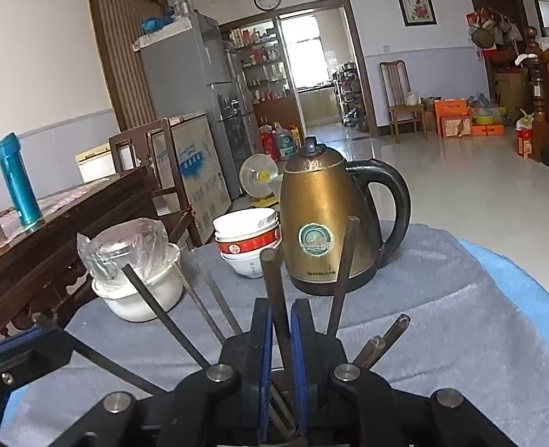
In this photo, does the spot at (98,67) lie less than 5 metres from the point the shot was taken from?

Yes.

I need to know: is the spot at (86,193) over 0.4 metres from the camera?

Yes.

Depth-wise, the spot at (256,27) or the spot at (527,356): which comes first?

The spot at (527,356) is in front.

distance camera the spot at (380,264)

The spot at (380,264) sits about 0.53 metres away.

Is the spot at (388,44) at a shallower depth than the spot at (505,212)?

No.

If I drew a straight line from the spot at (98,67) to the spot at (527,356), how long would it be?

Around 2.87 metres, point to point.

